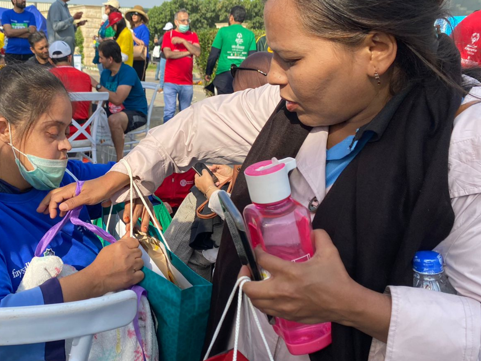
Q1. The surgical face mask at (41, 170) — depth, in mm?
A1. I'd say 1172 mm.

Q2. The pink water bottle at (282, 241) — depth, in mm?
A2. I'd say 834 mm.

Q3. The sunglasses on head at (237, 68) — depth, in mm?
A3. I'd say 2004 mm.

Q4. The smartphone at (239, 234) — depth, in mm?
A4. I'd say 819 mm.

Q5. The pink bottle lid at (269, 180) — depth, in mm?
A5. I'd say 793 mm.

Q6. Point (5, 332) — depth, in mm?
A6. I'd say 839 mm.

